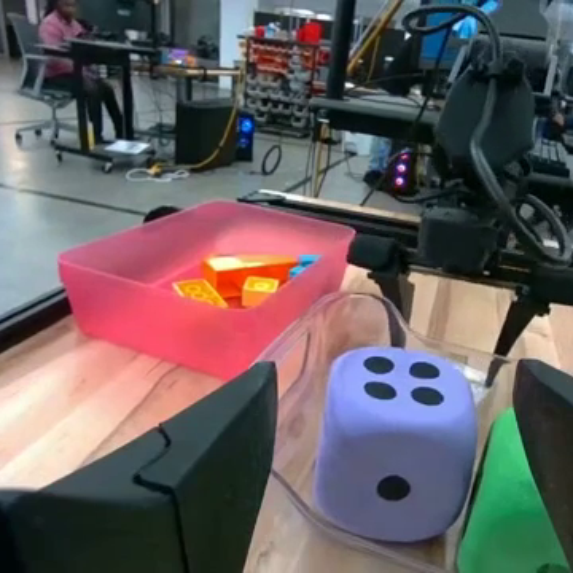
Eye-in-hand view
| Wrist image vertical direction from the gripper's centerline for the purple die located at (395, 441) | down |
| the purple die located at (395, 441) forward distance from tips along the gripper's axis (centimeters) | 12.3 |
